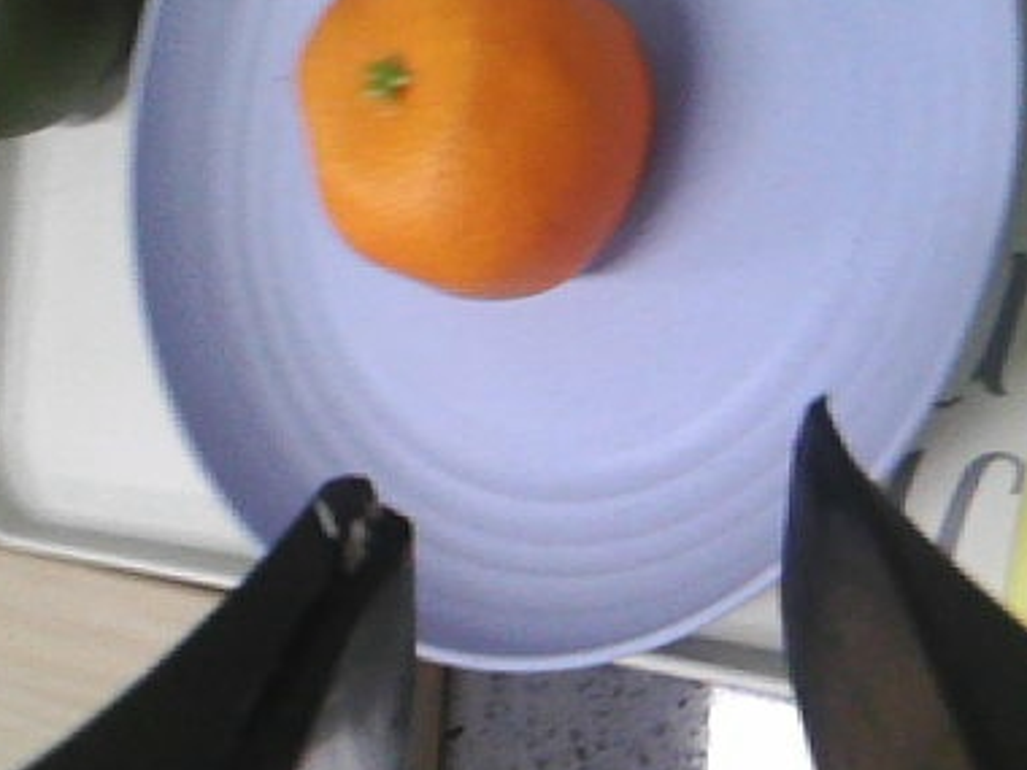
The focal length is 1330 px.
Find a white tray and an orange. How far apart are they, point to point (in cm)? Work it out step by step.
White tray: at (74, 463), depth ~ 37.8 cm
Orange: at (477, 93), depth ~ 23.4 cm
Offset across the image ~ 15.4 cm
Depth offset = 37.8 - 23.4 = 14.4 cm
Distance = sqrt(offset across the image**2 + depth offset**2) = sqrt(15.4**2 + 14.4**2) = 21.1 cm
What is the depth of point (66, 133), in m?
0.400
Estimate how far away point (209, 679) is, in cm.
8.1
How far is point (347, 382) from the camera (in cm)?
32.0
